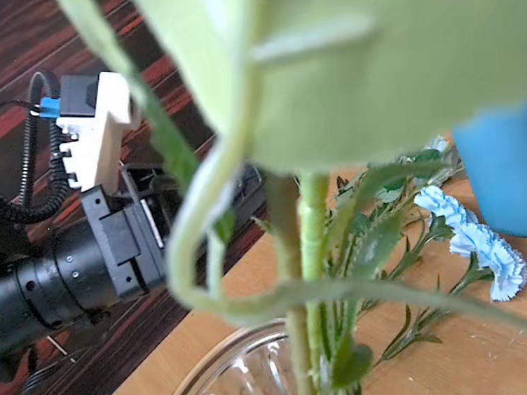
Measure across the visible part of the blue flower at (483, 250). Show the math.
True size ≈ 13.9 cm
Endpoints: (428, 186), (519, 291)
Size in the image = √((519 − 428)² + (291 − 186)²) = 139 px
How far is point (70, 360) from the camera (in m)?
0.698
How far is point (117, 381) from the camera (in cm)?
73.8
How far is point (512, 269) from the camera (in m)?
0.391
